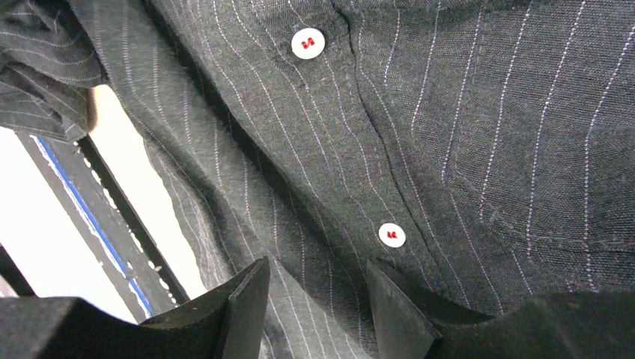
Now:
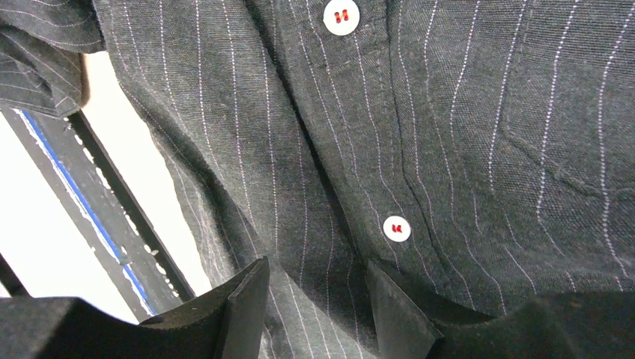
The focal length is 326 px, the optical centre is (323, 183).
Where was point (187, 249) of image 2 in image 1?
[187, 265]
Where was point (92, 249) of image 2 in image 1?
[100, 263]
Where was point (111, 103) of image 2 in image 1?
[117, 131]
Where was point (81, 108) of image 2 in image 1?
[89, 133]
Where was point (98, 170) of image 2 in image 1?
[105, 190]
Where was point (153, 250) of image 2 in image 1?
[156, 267]
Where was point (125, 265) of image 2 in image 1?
[131, 280]
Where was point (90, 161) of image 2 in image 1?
[97, 182]
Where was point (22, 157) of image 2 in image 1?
[36, 176]
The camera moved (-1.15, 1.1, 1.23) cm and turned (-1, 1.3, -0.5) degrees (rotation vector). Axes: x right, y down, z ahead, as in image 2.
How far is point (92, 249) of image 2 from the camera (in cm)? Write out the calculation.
Match in image 1: (100, 263)
Lens distortion: small
Without the rotation = (100, 263) rotated by (1, -1.3, 0.5) degrees = (89, 256)
Shift in y = 256 − 249 = 7 px, too small to triangulate
Depth by eye ≈ 34.1 cm
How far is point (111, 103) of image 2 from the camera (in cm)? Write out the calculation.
Match in image 1: (117, 131)
Lens distortion: small
Without the rotation = (117, 131) rotated by (1, -1.3, 0.5) degrees = (106, 122)
Shift in y = 122 − 103 = 19 px
Pixels from centre = 122 − 183 = -61 px
Depth = (focal length × move down − pixels from centre × move ahead) ÷ shift = (326 × 1.1 − (-61) × 1.23) ÷ 19 = (358.6 − (-75.03)) ÷ 19 = 433.63 ÷ 19 = 22.8 cm
